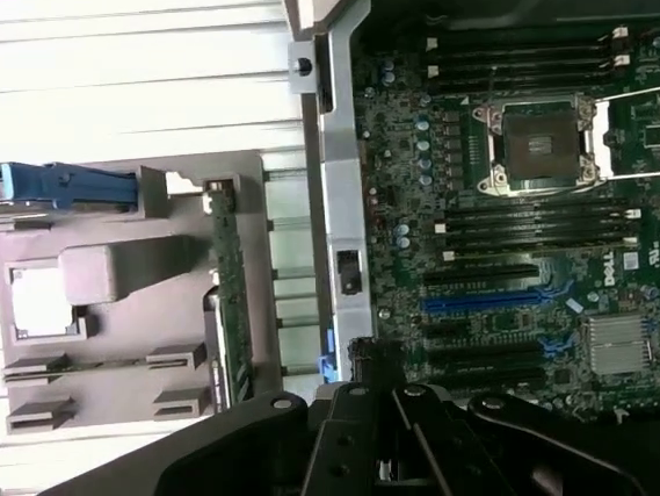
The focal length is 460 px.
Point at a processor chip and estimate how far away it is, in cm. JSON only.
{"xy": [542, 142], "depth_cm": 35.0}
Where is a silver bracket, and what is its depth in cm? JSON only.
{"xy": [302, 60], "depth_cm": 21.5}
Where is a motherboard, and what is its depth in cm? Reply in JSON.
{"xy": [542, 173], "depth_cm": 35.0}
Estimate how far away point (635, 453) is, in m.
0.08
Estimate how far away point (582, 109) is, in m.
0.35
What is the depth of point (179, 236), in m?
0.35
